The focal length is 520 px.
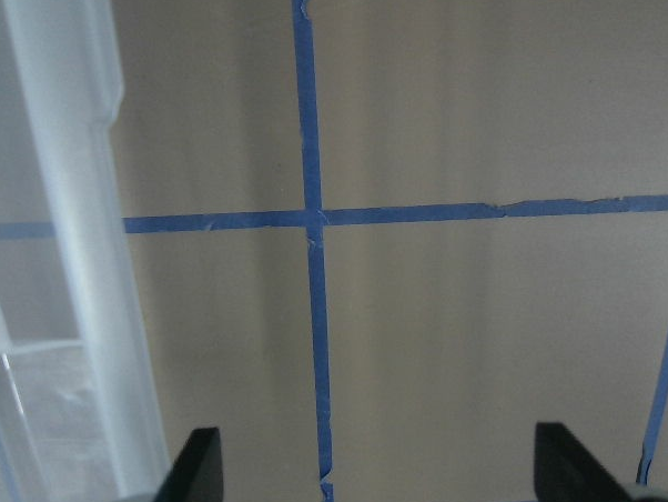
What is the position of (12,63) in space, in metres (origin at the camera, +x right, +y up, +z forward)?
(-0.168, 0.098, 0.268)

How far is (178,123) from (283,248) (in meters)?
0.092

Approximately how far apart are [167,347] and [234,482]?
0.398ft

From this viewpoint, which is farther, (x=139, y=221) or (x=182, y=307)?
(x=182, y=307)

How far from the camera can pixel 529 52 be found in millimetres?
275

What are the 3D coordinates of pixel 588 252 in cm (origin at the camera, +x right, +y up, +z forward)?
(15.7, -0.1, 31.7)

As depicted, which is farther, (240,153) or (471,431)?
(471,431)

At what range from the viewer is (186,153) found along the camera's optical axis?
0.289 m

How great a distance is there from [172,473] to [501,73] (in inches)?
9.89

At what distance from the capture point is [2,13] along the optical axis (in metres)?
0.259

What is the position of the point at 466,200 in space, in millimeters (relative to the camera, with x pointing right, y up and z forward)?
(78, 30, 303)

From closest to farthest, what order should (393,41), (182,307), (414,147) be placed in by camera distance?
(393,41)
(414,147)
(182,307)

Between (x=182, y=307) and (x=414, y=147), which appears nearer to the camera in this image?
(x=414, y=147)

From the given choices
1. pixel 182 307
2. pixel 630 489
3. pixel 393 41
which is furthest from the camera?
pixel 630 489

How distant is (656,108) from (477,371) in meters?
0.191

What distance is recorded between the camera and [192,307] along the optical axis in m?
0.323

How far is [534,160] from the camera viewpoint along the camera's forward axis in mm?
296

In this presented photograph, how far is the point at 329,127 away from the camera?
286 millimetres

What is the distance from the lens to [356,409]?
355 millimetres

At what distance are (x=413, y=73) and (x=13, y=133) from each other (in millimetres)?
220

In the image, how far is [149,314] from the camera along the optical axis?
1.063ft

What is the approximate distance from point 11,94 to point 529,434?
390mm

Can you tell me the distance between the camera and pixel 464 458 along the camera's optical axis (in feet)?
1.225
